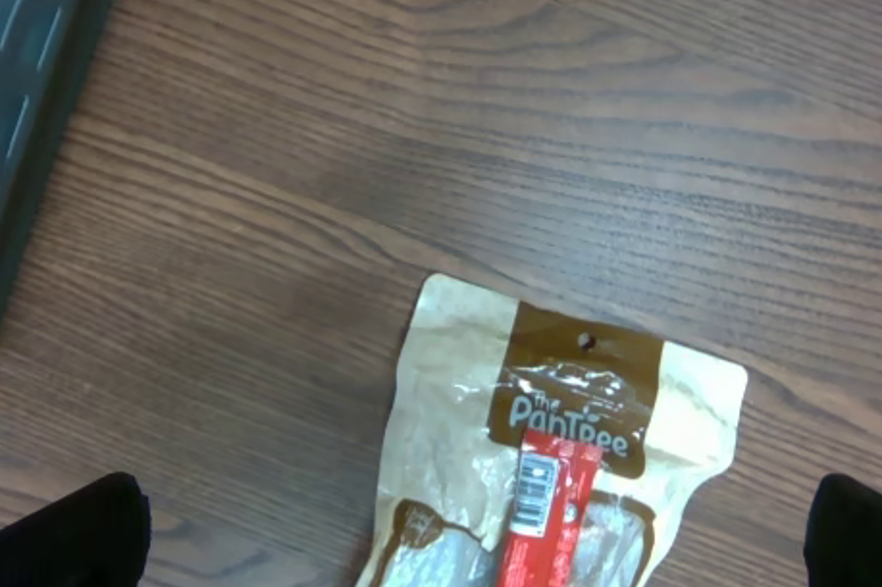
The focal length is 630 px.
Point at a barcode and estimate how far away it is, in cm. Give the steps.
Location: (540, 468)
Edge pixels: (529, 533), (540, 455)
Apparent size = √((540 - 529)² + (533 - 455)²) = 79 px
Actual size ≈ 3.2 cm
Depth = focal length · actual size / apparent size = 630 · 3.2 / 79 = 25.5 cm
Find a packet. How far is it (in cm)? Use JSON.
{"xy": [511, 368], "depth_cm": 27.0}
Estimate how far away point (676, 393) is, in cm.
27.8
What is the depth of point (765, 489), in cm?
29.1
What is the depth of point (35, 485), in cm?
29.2
